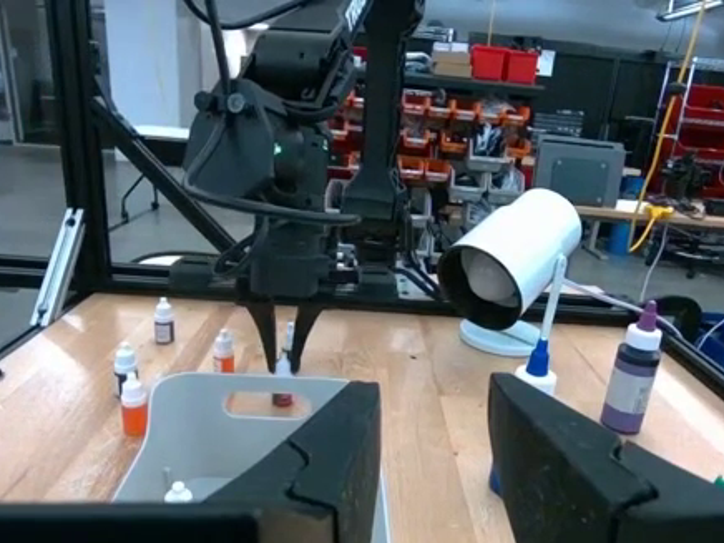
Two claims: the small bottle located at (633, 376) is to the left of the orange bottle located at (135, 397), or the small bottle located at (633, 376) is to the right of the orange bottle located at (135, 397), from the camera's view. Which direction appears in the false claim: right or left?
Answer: left
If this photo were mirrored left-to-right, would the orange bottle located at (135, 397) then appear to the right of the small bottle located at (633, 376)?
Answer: yes
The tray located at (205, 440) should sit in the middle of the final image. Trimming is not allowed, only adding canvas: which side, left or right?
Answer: left
